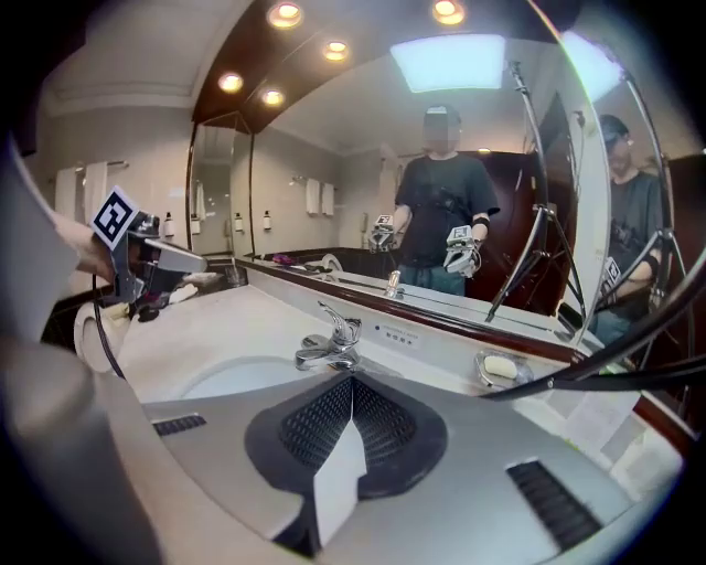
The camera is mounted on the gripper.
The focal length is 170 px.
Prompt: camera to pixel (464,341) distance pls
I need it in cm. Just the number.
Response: 27.7

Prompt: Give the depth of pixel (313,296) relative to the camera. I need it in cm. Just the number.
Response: 50.8

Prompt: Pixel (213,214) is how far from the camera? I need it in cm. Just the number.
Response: 102.0

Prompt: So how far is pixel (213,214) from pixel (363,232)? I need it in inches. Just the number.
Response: 59.5

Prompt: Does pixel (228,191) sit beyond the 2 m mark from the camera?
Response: No

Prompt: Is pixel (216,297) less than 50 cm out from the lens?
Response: No

